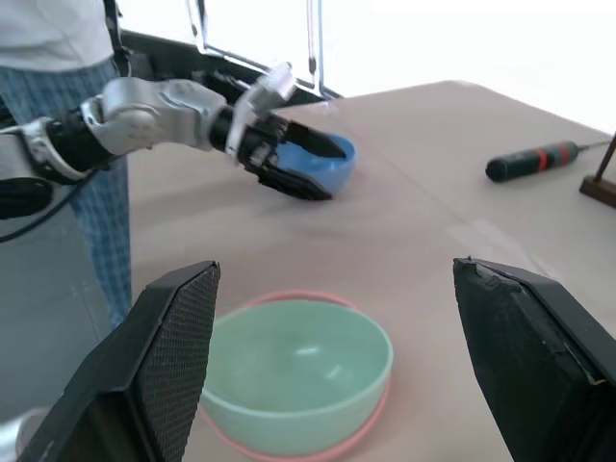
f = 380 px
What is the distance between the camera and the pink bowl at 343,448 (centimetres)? approximately 24.4 centimetres
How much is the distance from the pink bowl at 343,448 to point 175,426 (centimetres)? approximately 20.8 centimetres
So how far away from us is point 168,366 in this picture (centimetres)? approximately 6.8 centimetres
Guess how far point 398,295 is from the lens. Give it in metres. approximately 0.366 metres
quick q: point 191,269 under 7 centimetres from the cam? no
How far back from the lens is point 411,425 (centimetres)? approximately 25.9 centimetres
